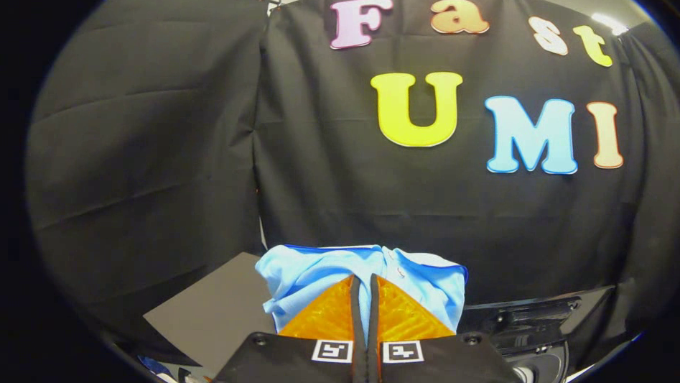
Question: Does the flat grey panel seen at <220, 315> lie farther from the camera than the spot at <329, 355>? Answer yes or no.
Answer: Yes

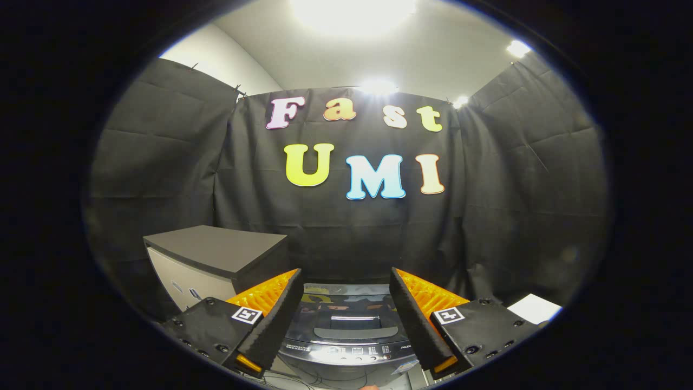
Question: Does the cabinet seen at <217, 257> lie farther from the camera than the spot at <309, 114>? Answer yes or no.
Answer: No

